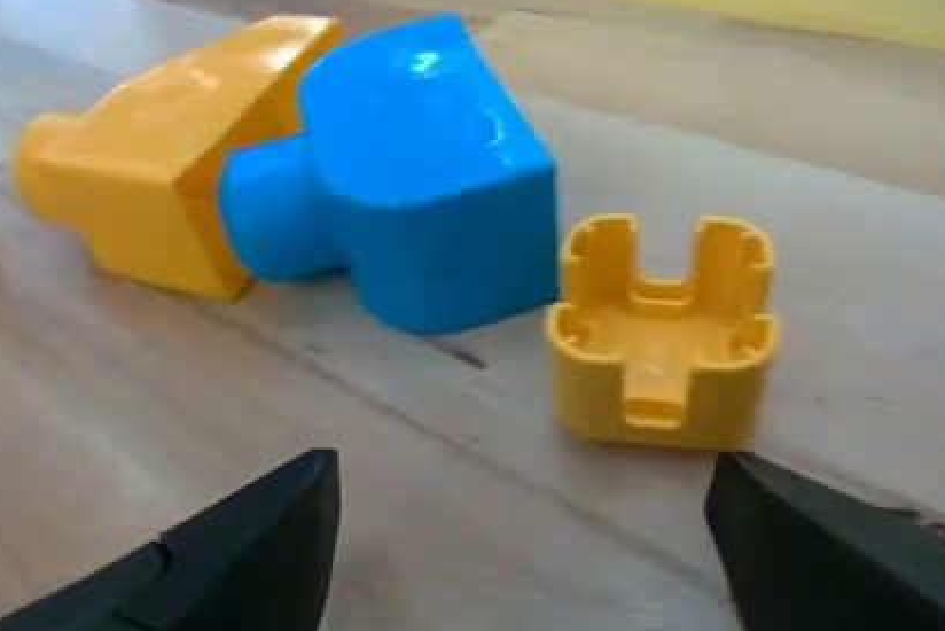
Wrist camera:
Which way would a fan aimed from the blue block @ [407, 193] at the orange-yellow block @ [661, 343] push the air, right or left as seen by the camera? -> right
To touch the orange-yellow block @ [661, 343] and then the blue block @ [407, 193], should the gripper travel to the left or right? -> left
